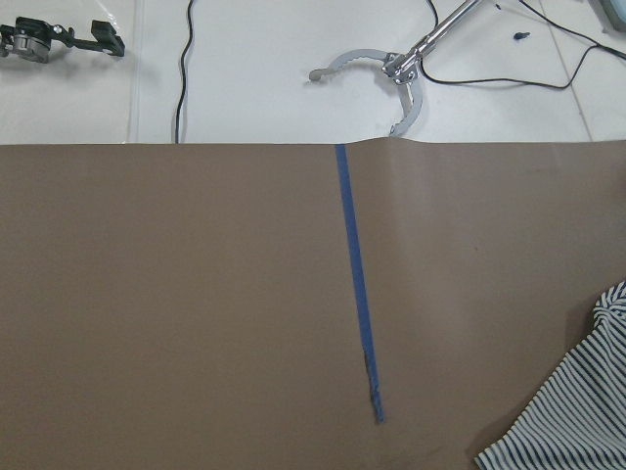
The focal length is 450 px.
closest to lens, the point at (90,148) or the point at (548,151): The point at (90,148).
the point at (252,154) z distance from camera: 0.429 metres.
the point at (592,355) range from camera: 0.415 metres.
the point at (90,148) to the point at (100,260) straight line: 0.106 metres.
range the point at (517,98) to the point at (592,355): 0.397 metres.
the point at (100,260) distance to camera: 0.371 metres.
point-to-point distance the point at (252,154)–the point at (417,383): 0.251 metres.
